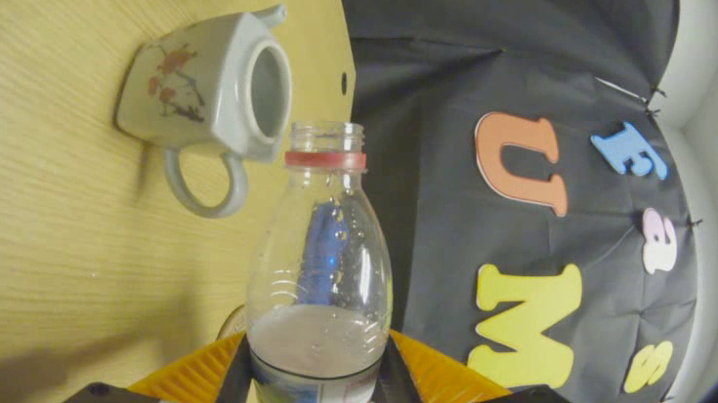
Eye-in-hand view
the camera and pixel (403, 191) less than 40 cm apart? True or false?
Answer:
False.
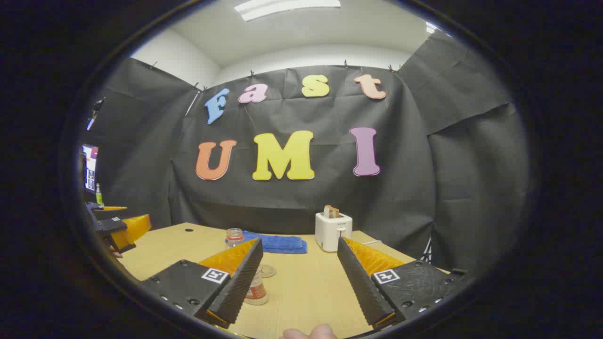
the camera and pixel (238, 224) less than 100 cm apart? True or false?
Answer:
True.
